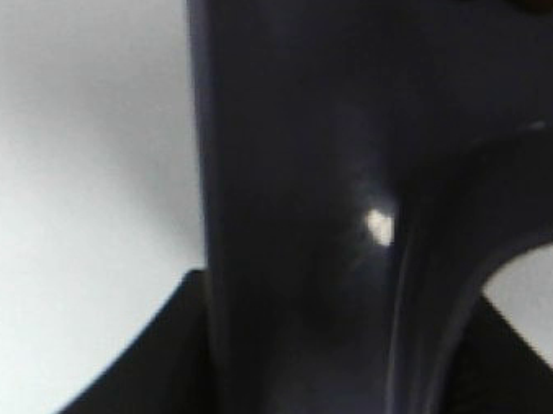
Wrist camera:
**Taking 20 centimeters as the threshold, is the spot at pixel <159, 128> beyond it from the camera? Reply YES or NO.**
NO

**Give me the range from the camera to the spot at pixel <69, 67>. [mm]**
Around 127 millimeters.

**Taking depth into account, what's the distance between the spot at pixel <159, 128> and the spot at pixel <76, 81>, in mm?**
They're about 15 millimeters apart.

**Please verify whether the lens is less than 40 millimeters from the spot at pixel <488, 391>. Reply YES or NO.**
NO

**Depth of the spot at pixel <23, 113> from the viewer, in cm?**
Approximately 13.4 centimeters.

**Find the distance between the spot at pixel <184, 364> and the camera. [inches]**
Estimated at 3.6 inches.

